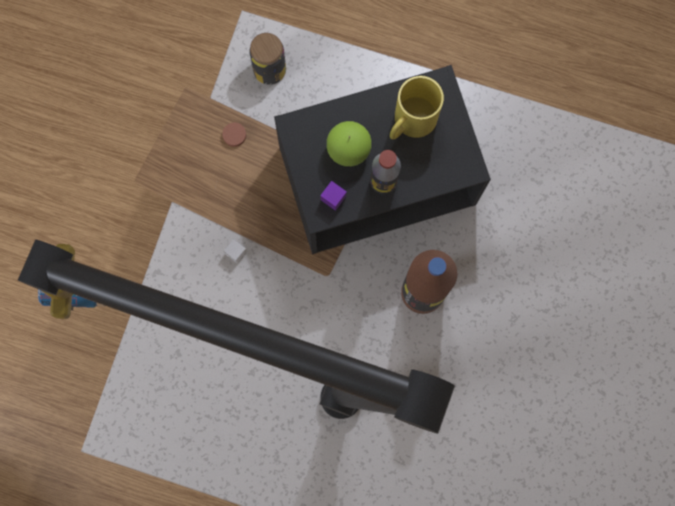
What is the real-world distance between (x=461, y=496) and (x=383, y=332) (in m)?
0.35

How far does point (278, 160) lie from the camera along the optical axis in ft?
7.30

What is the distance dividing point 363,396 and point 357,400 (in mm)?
268

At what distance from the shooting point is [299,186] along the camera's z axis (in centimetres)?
199.7

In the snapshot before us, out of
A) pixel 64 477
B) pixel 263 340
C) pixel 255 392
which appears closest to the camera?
pixel 263 340

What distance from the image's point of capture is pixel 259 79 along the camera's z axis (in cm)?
223.8

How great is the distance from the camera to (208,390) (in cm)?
213.8

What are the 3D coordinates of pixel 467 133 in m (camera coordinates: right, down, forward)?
(0.245, -0.224, 2.018)

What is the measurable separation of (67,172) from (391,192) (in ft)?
4.54

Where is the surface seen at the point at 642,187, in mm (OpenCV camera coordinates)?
(630, -135, 2219)

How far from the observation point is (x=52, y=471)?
2912mm

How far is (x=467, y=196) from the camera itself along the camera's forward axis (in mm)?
2201

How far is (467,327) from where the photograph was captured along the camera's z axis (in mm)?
2163

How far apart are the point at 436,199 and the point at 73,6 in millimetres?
1503

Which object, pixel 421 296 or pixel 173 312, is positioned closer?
pixel 173 312

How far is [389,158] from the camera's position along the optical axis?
184.6 centimetres

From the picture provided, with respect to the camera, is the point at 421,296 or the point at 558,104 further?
the point at 558,104
